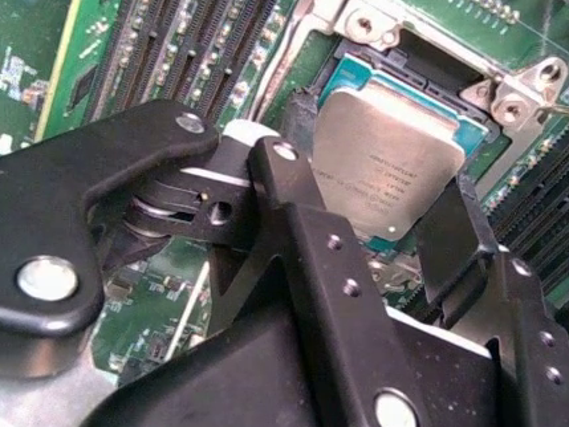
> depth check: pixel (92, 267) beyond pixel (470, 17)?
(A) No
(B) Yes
(A) No
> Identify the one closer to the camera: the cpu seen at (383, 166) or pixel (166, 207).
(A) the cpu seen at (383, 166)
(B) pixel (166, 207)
(B) pixel (166, 207)
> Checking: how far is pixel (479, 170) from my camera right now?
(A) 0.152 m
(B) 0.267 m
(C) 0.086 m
(A) 0.152 m
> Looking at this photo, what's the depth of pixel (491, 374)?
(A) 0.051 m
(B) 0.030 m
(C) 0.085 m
(C) 0.085 m
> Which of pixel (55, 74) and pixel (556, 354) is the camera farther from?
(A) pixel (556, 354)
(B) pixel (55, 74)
(B) pixel (55, 74)
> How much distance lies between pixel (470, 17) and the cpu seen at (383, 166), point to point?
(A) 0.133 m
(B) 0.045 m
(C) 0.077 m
(B) 0.045 m
